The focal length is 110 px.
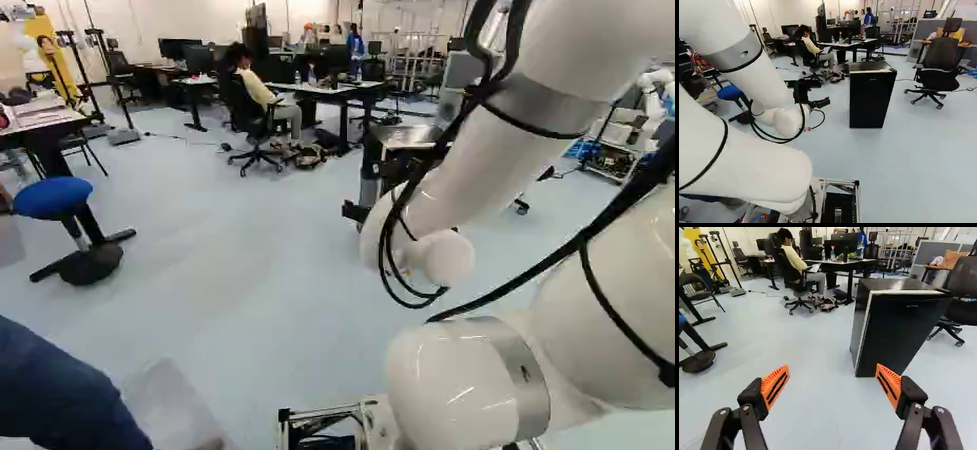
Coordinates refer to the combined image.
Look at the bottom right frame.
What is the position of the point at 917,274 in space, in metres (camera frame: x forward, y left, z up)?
(3.167, -2.468, 1.982)

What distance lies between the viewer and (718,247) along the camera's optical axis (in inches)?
149.83

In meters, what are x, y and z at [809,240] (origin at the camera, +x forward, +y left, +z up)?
(3.887, 0.833, 3.649)

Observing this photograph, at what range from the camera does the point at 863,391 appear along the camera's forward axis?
1012mm

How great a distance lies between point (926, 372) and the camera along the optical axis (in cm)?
116.1

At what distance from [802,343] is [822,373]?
57.2 cm

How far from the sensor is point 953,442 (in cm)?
7.3

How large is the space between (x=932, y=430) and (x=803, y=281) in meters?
2.148

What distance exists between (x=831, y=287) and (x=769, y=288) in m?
2.061

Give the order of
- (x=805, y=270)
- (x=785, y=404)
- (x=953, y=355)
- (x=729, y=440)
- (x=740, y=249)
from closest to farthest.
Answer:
(x=729, y=440), (x=785, y=404), (x=953, y=355), (x=805, y=270), (x=740, y=249)

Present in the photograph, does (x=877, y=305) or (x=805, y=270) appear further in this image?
(x=805, y=270)

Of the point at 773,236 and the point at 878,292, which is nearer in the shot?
the point at 878,292

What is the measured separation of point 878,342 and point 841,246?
2.488 m

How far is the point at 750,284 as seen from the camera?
4066mm

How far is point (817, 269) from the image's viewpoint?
1.998 meters

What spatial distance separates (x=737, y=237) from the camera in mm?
4379

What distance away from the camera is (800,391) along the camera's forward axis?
3.354 feet
